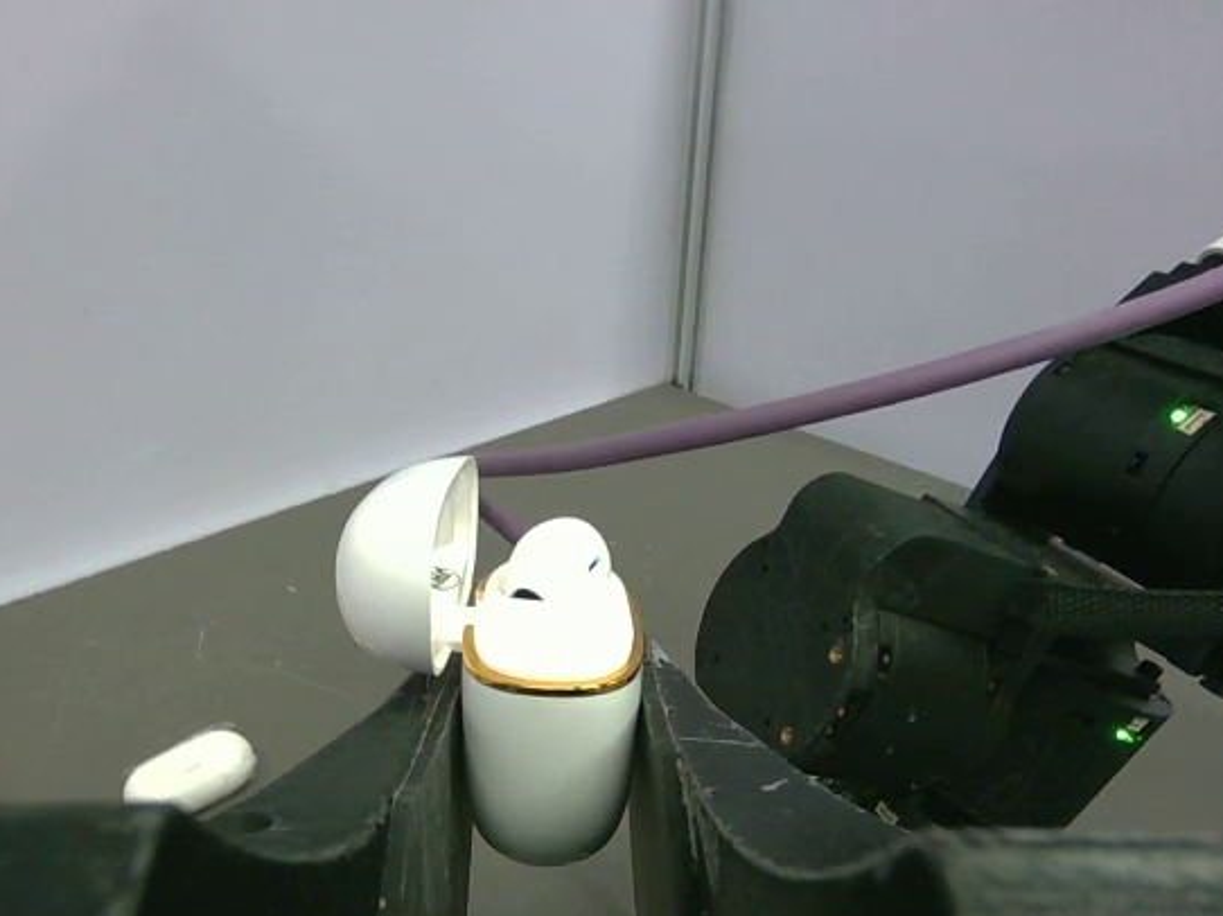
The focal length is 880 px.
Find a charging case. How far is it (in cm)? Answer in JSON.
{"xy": [551, 687], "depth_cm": 10.3}
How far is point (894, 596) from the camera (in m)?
0.185
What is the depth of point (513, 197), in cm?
84.1
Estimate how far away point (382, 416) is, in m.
0.836
